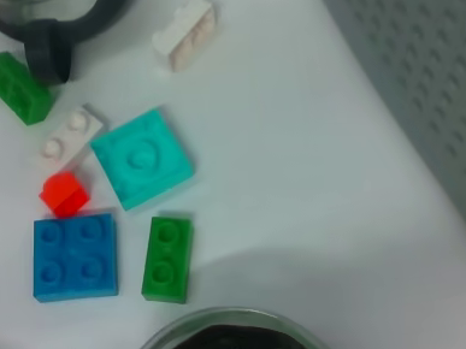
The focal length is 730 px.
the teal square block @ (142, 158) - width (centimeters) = 3.2
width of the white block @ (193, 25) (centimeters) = 1.6
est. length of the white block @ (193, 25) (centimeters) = 3.3
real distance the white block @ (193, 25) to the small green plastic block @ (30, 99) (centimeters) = 7.5
